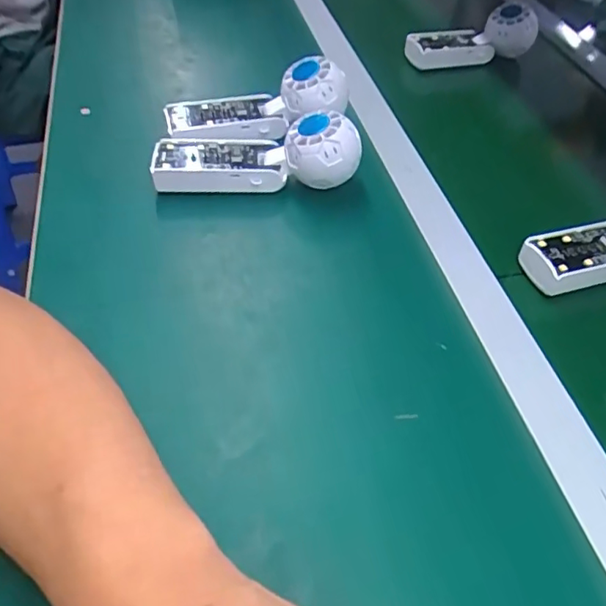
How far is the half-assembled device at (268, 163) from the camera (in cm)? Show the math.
Opposite edges: (152, 180), (362, 144)
Actual span ≈ 17.9 cm
Span in the image = sqrt((362 - 152)^2 + (180 - 144)^2) = 213 px
Focal length ≈ 550 px
Distance = focal length * actual span / span in the image = 550 * 17.9 / 213 = 46.2 cm
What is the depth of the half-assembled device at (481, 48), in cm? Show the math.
Opposite edges: (407, 61), (538, 19)
Actual span ≈ 17.3 cm
Span in the image = sqrt((538 - 407)^2 + (61 - 19)^2) = 138 px
Distance = focal length * actual span / span in the image = 550 * 17.3 / 138 = 68.9 cm
